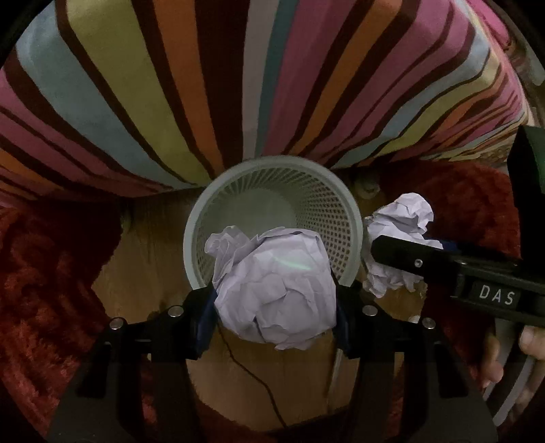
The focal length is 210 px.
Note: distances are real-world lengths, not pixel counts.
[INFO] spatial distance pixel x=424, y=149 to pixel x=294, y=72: 28.2 cm
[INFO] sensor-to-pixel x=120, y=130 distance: 10.8 cm
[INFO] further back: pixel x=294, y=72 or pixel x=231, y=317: pixel x=294, y=72
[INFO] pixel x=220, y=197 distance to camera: 27.7 cm
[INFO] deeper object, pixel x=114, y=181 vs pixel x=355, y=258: pixel x=355, y=258
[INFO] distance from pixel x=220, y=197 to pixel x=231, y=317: 22.3 cm
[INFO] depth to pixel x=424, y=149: 25.9 cm
